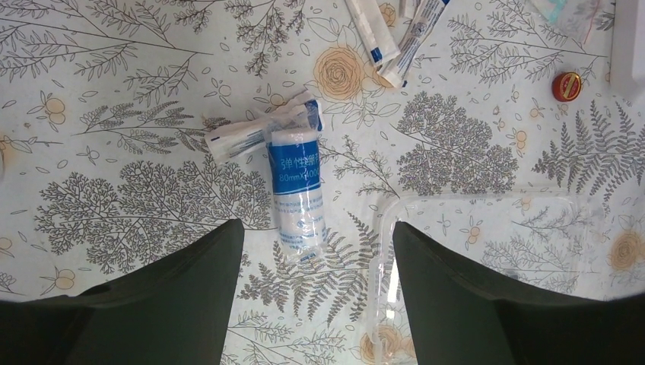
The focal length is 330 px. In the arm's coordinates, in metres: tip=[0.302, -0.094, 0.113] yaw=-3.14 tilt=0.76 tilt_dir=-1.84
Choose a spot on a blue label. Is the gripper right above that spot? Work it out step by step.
Blue label: at (294, 159)
Spot straight below the gripper: (293, 197)
Offset right in the image ≈ 0.000 m
Offset up in the image ≈ 0.026 m
Image right, in the arm's axes = (cos(yaw), sin(yaw)) = (cos(-3.14), sin(-3.14)) = (-1.000, -0.002)
Image up, in the arm's axes = (-sin(yaw), cos(yaw)) = (0.002, -1.000)
Move = offset right × image right + offset up × image up = 0.000 × (-1.000, -0.002) + 0.026 × (0.002, -1.000) = (0.000, -0.026) m
Target = tip + move = (0.302, -0.094) + (0.000, -0.026) = (0.302, -0.120) m
Length of the move = √(0.000² + (-0.026)²) = 0.026 m
Lined up (within 0.02 m)? 0.026 ≥ 0.02, so no
